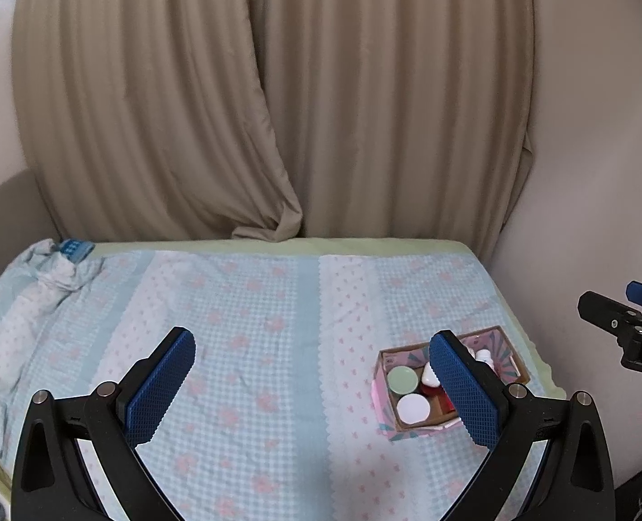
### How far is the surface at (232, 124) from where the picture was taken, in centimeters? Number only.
73.3

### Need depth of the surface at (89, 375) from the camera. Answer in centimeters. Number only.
51.6

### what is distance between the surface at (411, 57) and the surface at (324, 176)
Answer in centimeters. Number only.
50.6

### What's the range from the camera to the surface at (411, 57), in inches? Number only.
26.0

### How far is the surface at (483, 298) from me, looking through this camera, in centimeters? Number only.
78.1

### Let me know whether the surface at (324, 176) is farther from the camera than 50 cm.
Yep

